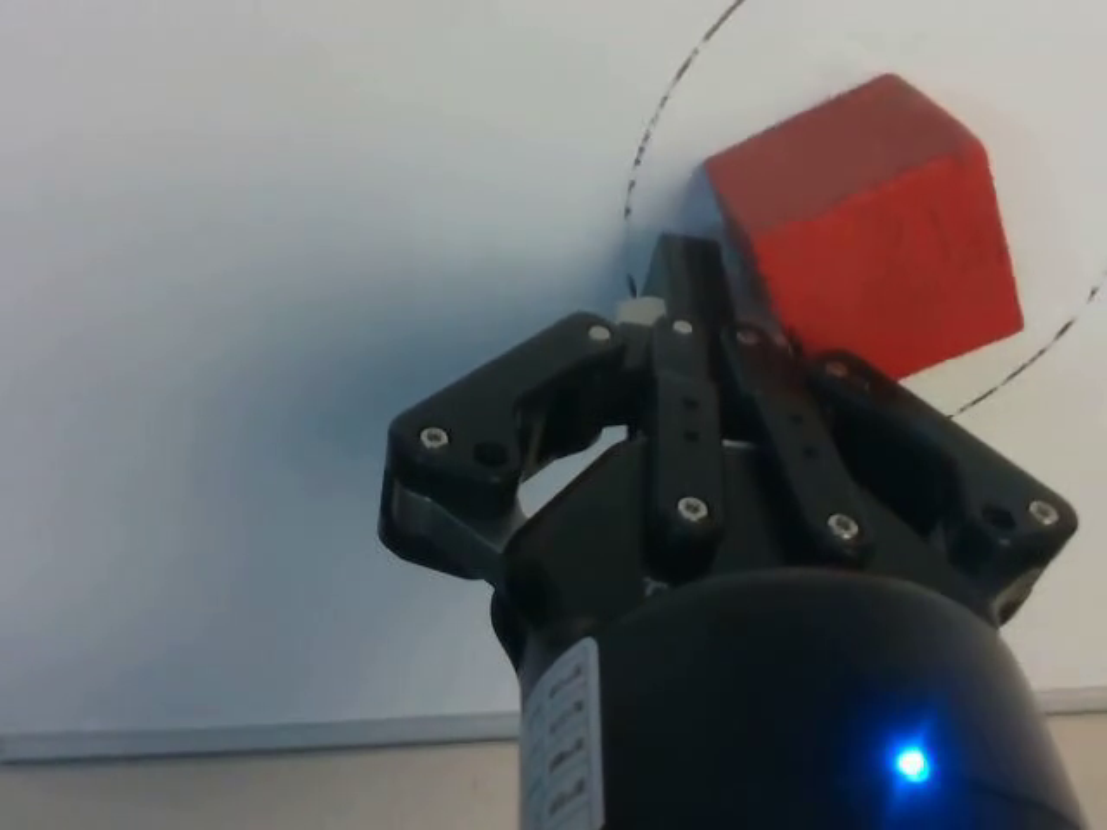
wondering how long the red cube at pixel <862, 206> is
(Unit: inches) around 2.6 in
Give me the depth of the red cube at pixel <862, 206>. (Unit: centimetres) around 20.0 cm
